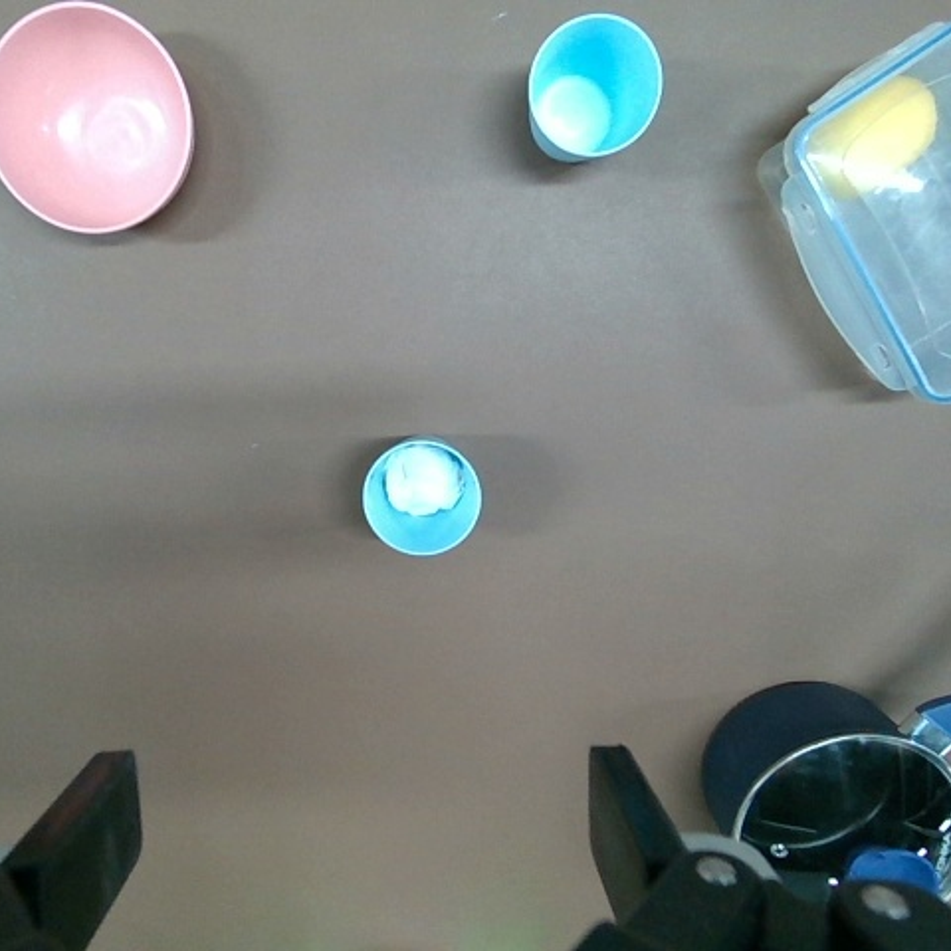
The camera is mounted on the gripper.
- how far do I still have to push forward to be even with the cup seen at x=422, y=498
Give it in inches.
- About 15.5 in along the axis.
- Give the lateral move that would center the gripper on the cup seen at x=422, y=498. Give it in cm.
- About 1.9 cm right.
